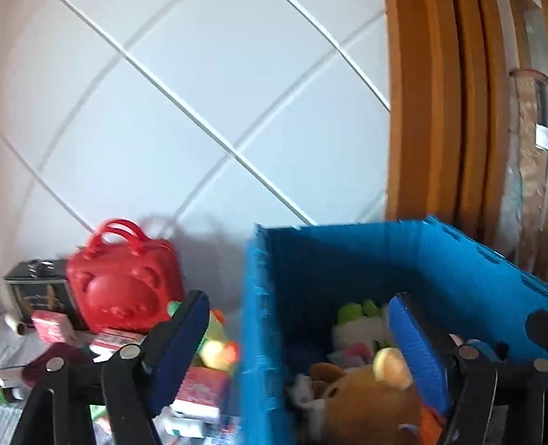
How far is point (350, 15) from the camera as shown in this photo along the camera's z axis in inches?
22.81

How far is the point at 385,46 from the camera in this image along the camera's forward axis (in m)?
0.61

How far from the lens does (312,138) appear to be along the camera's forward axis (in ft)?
2.23

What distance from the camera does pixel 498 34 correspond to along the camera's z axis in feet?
1.51

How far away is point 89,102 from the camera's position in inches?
21.78

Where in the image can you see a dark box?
(36,291)

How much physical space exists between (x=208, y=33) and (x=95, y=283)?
658 millimetres

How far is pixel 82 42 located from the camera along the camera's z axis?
1.594 feet

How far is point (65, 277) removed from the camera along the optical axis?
0.59 metres

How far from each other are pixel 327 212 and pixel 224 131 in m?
0.34

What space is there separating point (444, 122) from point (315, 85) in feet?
1.10

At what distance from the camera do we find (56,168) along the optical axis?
0.56 meters

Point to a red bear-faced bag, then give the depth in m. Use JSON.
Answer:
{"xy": [123, 283], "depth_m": 0.562}

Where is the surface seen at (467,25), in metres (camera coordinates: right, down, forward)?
(0.486, -0.511, 0.462)

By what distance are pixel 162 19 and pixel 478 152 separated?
0.90m

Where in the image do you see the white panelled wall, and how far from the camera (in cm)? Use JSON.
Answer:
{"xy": [187, 83], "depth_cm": 61.5}

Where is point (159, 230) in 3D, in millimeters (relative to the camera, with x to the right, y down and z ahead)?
(-310, 22, 721)

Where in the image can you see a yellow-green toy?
[215,345]
